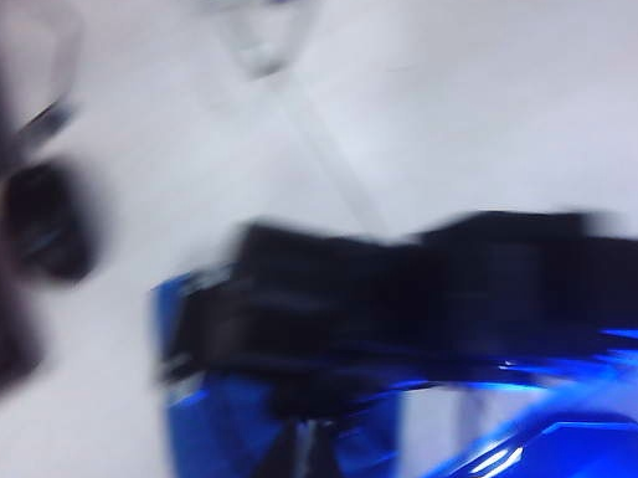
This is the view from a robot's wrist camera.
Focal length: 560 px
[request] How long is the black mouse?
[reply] 101 mm
